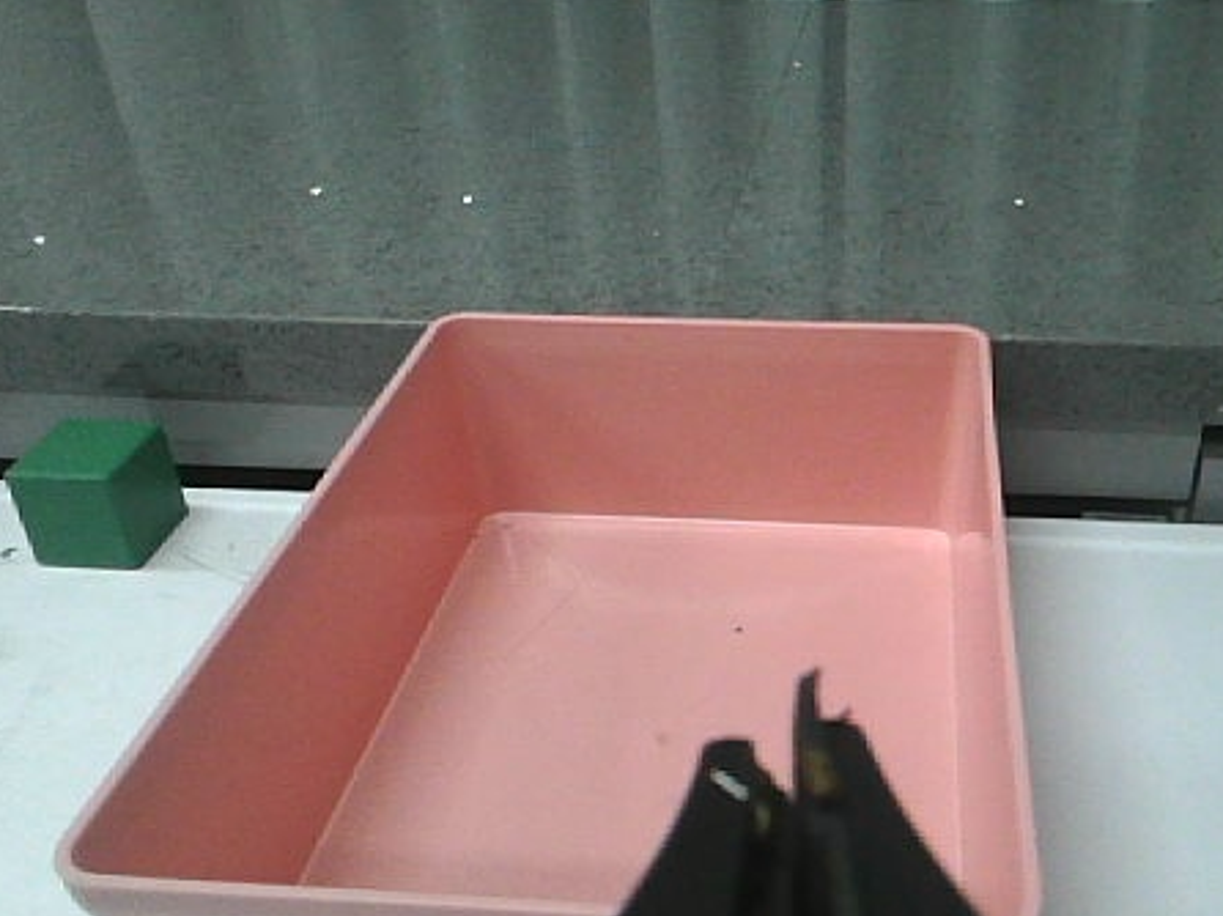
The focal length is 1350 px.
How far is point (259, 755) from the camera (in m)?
0.42
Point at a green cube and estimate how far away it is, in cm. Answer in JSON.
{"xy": [94, 492], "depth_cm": 58.5}
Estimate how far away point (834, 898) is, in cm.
8.6
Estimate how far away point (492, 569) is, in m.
0.59
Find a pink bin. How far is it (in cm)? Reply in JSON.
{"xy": [390, 667], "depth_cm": 52.1}
